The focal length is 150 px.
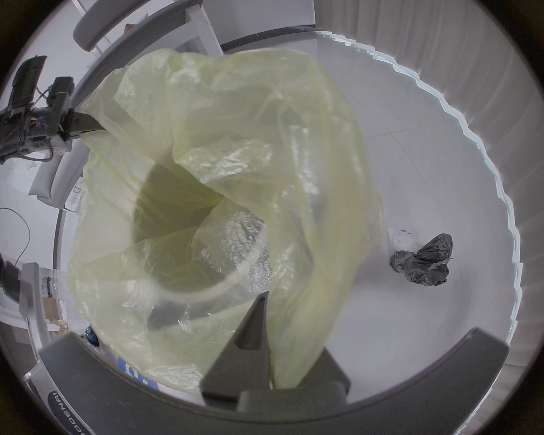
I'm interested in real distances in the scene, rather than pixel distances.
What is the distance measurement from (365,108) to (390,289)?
0.632m

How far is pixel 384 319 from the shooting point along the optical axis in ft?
0.836

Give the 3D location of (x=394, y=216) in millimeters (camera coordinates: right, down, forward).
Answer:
(325, -4, 318)

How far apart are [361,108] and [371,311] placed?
676mm

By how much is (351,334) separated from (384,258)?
19.7 cm

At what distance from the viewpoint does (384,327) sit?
0.248 metres

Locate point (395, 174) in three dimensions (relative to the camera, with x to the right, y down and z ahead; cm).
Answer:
(36.8, -13.0, 34.6)

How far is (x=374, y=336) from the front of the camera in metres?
0.248

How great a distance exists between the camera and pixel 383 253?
302 millimetres

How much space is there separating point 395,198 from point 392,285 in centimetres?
22.8

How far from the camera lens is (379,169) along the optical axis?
359mm

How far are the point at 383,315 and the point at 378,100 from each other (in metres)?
0.778

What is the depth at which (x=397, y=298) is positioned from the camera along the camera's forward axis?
10.31 inches

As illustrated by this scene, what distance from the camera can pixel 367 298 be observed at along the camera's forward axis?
28.1 centimetres

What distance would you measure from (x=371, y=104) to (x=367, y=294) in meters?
0.681

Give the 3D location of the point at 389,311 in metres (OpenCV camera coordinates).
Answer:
(0.285, 0.225, 0.258)

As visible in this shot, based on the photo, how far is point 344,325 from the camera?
0.273 m

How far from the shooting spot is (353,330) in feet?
0.869
